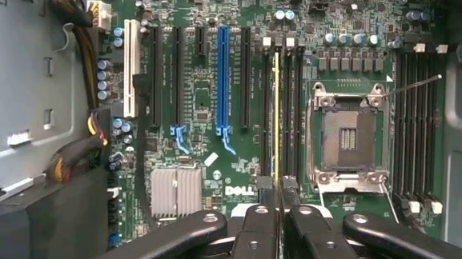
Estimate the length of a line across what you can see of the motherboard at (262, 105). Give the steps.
Actual size: about 30.9 cm
Opposite edges: (112, 110), (443, 101)
Size in the image = sqrt((443 - 112)^2 + (110 - 101)^2) = 331 px
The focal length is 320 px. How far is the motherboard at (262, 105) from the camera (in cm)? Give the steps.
Depth = focal length * actual size / size in the image = 320 * 30.9 / 331 = 29.9 cm
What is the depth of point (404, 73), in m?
0.292
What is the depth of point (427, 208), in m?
0.286
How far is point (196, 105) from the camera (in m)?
0.292
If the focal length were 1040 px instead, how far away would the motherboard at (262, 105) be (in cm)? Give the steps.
Depth = focal length * actual size / size in the image = 1040 * 30.9 / 331 = 97.1 cm
